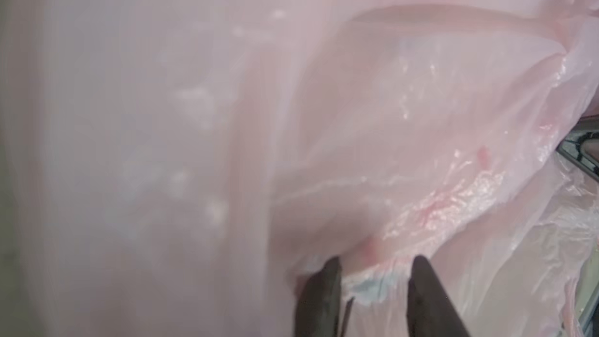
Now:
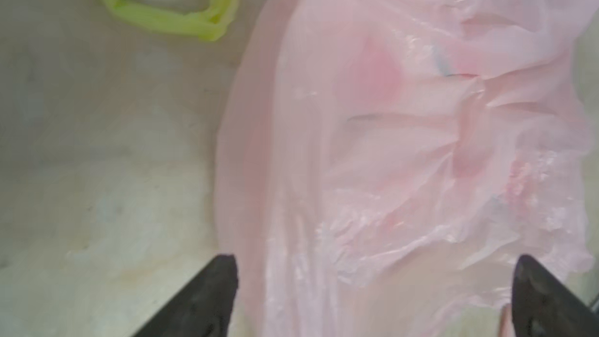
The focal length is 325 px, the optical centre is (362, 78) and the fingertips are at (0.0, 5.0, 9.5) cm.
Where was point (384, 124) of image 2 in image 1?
[450, 23]
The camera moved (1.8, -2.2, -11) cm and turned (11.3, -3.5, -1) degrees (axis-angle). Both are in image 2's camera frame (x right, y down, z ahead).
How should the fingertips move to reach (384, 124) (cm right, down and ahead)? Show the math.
Match in image 1: (450, 23)
Lens distortion: small
With the camera's turn undone = (450, 23) rotated by (-11.3, 3.5, 1) degrees = (471, 89)
Parallax in x = 471 - 384 = 87 px
Pixels from centre = 471 - 362 = 109 px
Depth = (focal length · move right - pixels from centre · move ahead) / parallax = (325 · 1.8 - 109 · (-11)) / 87 = (585 - (-1199)) / 87 = 1784 / 87 = 20.5 cm
Right of the camera ≈ 1.4 cm
Down from the camera ≈ 2.7 cm
Offset = (right, down, depth) - fingertips = (1.4, 2.7, 20.5) - (0.0, 5.0, 9.5) = (1.4, -2.3, 11.0) cm
Is that point where the fingertips would close? no
